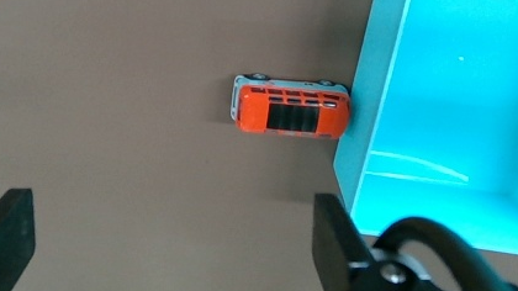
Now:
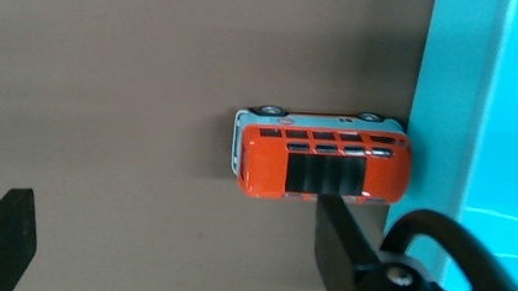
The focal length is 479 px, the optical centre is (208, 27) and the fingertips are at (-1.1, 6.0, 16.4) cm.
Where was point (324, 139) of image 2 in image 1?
[293, 95]
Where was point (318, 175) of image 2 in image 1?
[288, 118]
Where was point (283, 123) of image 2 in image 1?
[266, 85]
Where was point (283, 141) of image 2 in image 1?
[266, 95]
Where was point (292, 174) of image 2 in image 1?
[271, 117]
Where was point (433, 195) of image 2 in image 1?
[360, 132]
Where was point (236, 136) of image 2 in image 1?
[234, 92]
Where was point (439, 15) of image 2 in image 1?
[373, 16]
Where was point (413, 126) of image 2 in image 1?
[354, 90]
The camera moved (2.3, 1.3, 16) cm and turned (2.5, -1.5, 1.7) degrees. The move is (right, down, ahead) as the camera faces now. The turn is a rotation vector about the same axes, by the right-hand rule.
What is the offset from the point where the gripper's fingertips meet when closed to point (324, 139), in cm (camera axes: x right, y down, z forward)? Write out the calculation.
In image 1: (293, 95)
Lens distortion: small
Without the rotation = (293, 95) rotated by (-2.5, 1.5, -1.7) degrees = (309, 114)
Parallax in y = 114 - 139 = -25 px
Pixels from centre = 114 - 27 = 87 px
Depth = (focal length * move down - pixels from centre * move ahead) / parallax = (479 * 1.3 - 87 * 16) / (-25) = (622.7 - 1392) / (-25) = -769.3 / (-25) = 30.8 cm
Right of the camera = (x - centre x) * depth / focal length = (324 - 208) * 30.8 / 479 = 7.5 cm
Down from the camera = (y - centre y) * depth / focal length = (139 - 27) * 30.8 / 479 = 7.2 cm
Offset = (right, down, depth) - fingertips = (7.5, 7.2, 30.8) - (-1.1, 6.0, 16.4) = (8.6, 1.2, 14.4) cm
Between the fingers? no
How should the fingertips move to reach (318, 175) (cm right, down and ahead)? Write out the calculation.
In image 1: (288, 118)
Lens distortion: small
Without the rotation = (288, 118) rotated by (-2.5, 1.5, -1.7) degrees = (305, 138)
Parallax in y = 138 - 175 = -37 px
Pixels from centre = 138 - 27 = 111 px
Depth = (focal length * move down - pixels from centre * move ahead) / parallax = (479 * 1.3 - 111 * 16) / (-37) = (622.7 - 1776) / (-37) = -1153.3 / (-37) = 31.2 cm
Right of the camera = (x - centre x) * depth / focal length = (318 - 208) * 31.2 / 479 = 7.2 cm
Down from the camera = (y - centre y) * depth / focal length = (175 - 27) * 31.2 / 479 = 9.6 cm
Offset = (right, down, depth) - fingertips = (7.2, 9.6, 31.2) - (-1.1, 6.0, 16.4) = (8.3, 3.6, 14.8) cm
Between the fingers? no
